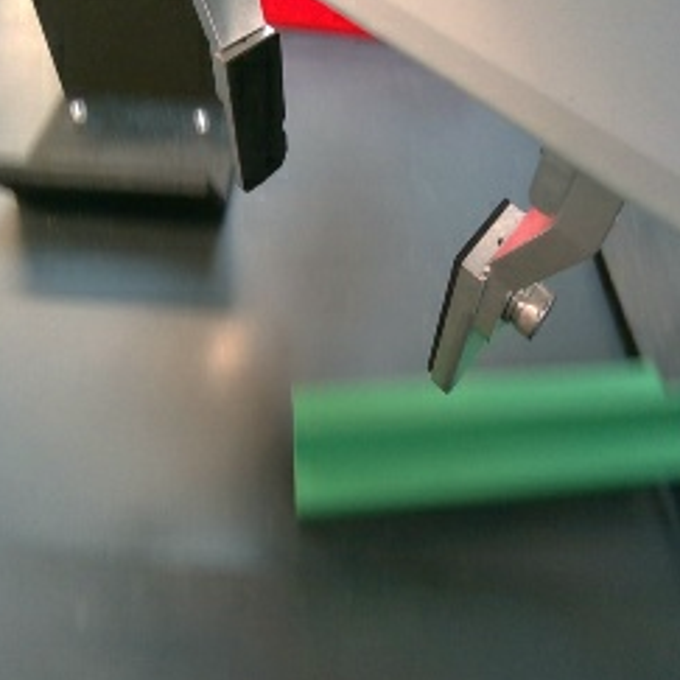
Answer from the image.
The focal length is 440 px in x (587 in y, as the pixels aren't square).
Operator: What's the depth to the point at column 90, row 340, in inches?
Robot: 7.8
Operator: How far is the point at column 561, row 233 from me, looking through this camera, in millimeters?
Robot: 93
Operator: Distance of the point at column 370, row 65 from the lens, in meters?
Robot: 0.324
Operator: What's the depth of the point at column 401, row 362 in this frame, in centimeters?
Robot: 20.3
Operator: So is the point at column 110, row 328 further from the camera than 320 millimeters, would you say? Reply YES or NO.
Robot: NO
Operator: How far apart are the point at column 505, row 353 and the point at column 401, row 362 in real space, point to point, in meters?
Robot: 0.050
